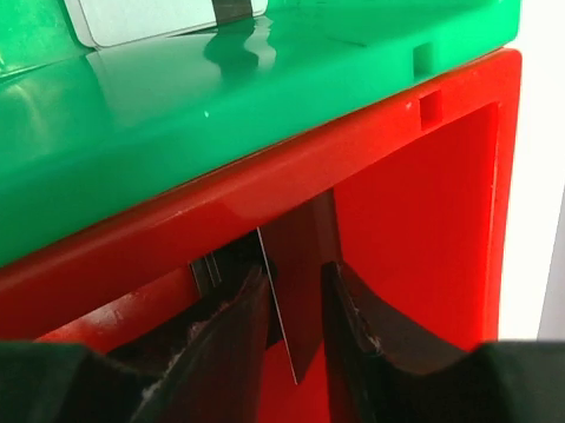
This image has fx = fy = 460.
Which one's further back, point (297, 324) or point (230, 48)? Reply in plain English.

point (297, 324)

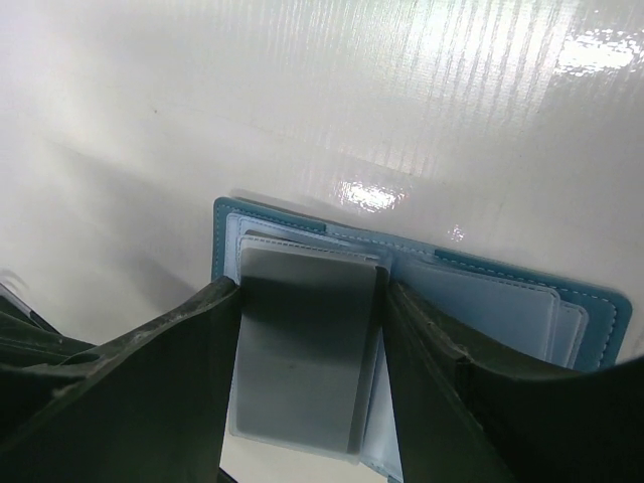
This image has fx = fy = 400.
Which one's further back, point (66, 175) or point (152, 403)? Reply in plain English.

point (66, 175)

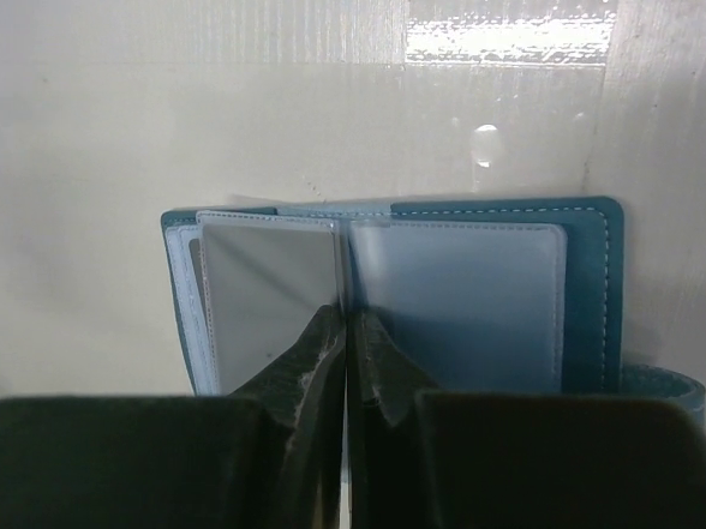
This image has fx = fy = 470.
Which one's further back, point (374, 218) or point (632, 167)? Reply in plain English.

point (374, 218)

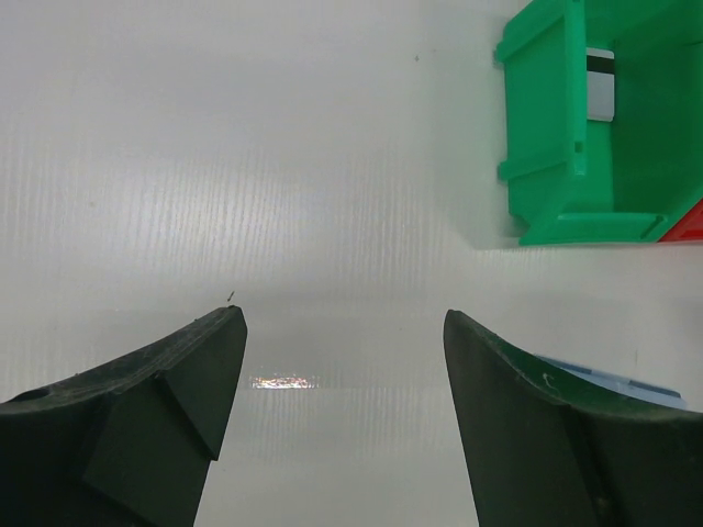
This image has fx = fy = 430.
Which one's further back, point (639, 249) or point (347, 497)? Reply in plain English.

point (639, 249)

